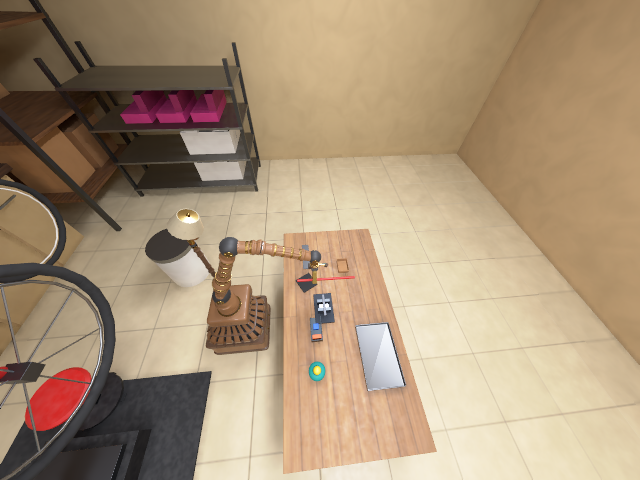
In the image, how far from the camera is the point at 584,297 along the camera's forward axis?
9.641 feet

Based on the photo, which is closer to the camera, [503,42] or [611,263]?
[611,263]

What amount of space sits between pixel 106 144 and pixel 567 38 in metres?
6.734

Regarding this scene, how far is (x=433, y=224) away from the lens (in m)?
3.735

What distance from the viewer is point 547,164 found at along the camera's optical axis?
10.745 ft

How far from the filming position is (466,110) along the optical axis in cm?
437.4

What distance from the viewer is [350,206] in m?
3.955

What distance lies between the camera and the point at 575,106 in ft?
9.539

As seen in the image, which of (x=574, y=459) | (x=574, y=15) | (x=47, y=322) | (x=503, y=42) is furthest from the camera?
(x=503, y=42)

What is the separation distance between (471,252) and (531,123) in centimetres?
220.8

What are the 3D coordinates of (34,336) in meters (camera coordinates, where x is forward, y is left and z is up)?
(2.520, 3.202, -1.082)

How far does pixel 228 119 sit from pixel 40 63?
6.349 ft

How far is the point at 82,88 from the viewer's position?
267.2cm

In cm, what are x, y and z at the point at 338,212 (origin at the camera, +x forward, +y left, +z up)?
(385.6, -31.7, 47.2)

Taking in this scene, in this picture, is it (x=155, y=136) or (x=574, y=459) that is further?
(x=155, y=136)

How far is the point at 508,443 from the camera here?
2.057m

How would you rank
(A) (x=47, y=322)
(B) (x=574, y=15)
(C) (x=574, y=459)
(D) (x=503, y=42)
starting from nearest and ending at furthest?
1. (C) (x=574, y=459)
2. (A) (x=47, y=322)
3. (B) (x=574, y=15)
4. (D) (x=503, y=42)

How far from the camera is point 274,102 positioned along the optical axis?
12.906 ft

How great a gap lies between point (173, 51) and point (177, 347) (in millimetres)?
4059

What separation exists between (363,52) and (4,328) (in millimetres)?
5752

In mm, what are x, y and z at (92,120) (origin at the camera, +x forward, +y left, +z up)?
(3322, 3364, 1767)

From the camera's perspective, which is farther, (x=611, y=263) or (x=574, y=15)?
(x=574, y=15)

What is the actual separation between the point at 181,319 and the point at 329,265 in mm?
1931
